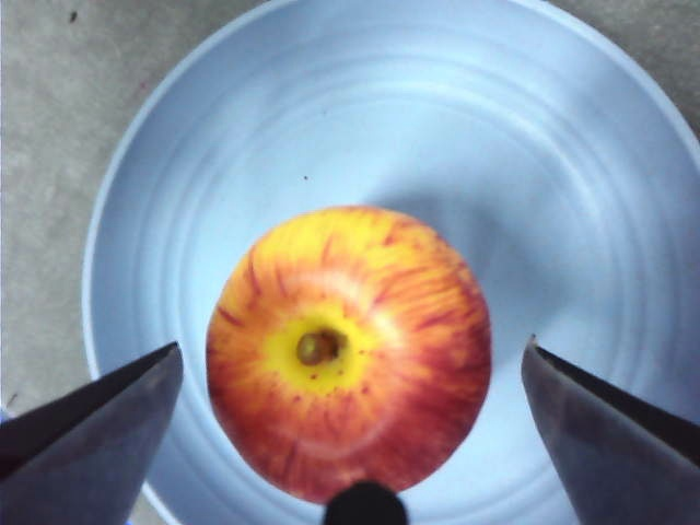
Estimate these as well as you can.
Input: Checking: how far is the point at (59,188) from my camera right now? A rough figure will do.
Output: 20 centimeters or so.
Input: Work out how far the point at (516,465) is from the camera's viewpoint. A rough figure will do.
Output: I'd estimate 15 centimeters.
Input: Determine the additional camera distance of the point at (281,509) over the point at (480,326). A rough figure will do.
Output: The point at (281,509) sits 6 centimeters further back.
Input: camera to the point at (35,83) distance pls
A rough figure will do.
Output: 20 centimeters, roughly.
